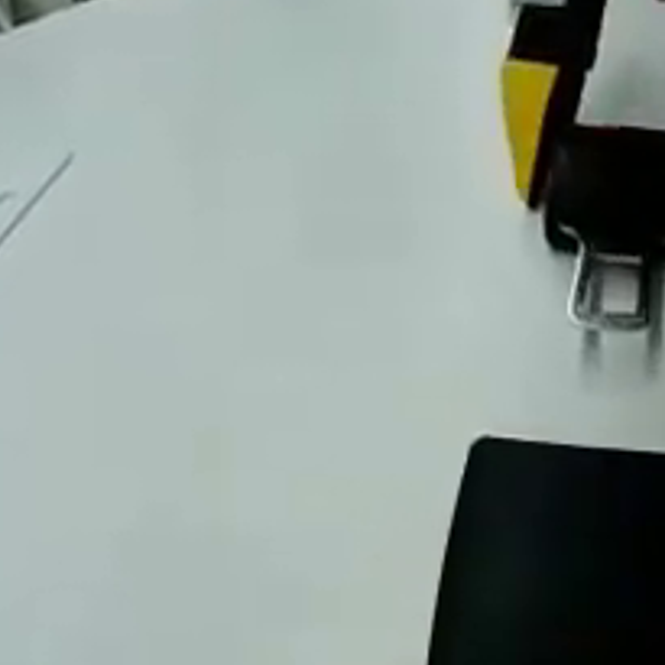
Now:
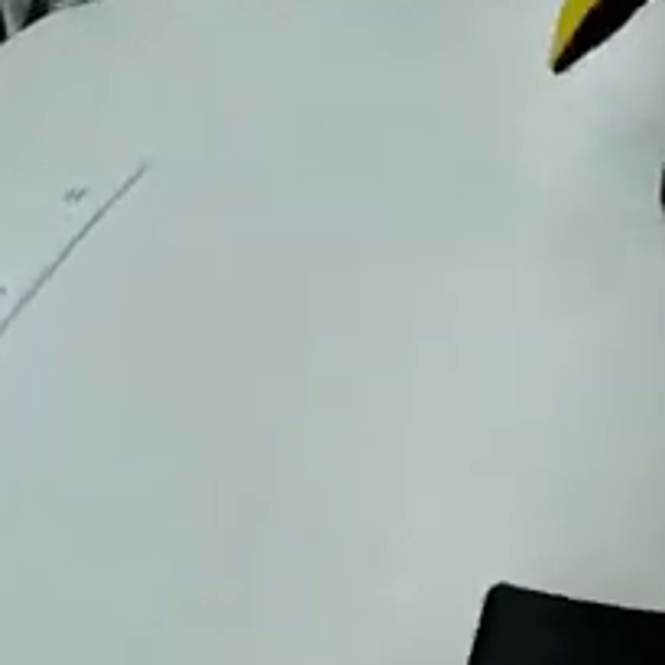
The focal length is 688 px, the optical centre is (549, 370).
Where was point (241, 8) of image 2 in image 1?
[151, 14]
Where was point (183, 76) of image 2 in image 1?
[98, 79]
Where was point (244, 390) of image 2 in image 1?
[175, 341]
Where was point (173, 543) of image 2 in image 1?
[109, 502]
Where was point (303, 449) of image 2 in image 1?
[238, 386]
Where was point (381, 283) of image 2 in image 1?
[308, 223]
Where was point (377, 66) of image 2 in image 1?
[290, 41]
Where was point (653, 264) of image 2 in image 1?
hidden
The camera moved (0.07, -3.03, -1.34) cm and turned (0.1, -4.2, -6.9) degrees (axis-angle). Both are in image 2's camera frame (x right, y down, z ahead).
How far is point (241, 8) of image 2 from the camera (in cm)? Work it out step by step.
In image 1: (151, 14)
Lens distortion: too large to triangulate
Depth ≈ 57.2 cm
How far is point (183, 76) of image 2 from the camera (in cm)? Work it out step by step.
In image 1: (98, 79)
Lens distortion: too large to triangulate
Depth ≈ 44.7 cm
